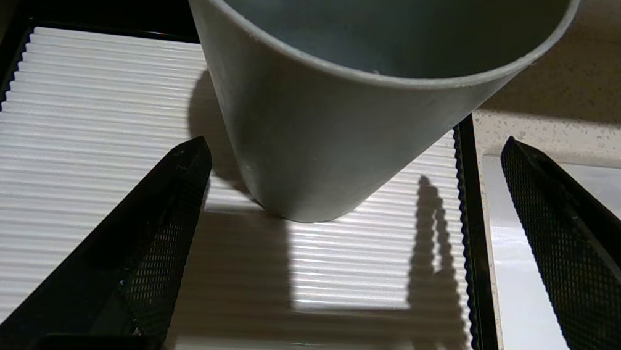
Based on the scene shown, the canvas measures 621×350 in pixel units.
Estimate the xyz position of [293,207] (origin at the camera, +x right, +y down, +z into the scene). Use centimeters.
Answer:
(-0.6, 1.1, 13.6)

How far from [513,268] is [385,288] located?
0.267 metres

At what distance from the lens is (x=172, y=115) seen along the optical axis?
0.562ft

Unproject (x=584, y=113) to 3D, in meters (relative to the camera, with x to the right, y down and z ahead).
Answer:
(0.198, -0.044, 0.282)

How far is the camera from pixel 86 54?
7.03 inches

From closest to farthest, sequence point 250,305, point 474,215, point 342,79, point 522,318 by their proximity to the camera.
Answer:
1. point 342,79
2. point 250,305
3. point 474,215
4. point 522,318

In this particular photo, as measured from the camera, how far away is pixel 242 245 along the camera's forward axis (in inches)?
6.05

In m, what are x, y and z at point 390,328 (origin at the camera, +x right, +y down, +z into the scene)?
(0.029, 0.057, 0.148)

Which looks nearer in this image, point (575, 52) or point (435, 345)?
point (435, 345)

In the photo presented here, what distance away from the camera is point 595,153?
0.894 ft

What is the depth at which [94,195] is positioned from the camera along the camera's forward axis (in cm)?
15.5

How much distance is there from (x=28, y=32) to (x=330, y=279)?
0.558 feet

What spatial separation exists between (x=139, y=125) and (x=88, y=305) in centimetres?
11.5

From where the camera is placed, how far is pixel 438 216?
0.554 ft

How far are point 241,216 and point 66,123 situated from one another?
8.1 centimetres

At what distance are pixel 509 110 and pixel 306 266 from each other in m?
0.203

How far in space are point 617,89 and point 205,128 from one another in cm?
30.5

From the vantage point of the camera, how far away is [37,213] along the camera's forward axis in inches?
5.90

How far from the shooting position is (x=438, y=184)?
17.5cm

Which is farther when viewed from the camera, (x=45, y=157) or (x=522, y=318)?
(x=522, y=318)

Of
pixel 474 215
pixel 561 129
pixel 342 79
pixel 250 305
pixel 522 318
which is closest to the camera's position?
pixel 342 79

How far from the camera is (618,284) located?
0.069m

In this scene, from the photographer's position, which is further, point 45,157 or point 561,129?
point 561,129
